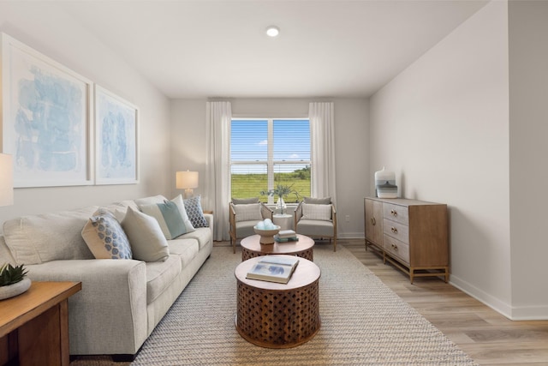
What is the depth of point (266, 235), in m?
2.754
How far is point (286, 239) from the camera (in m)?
2.861
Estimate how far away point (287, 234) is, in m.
2.869
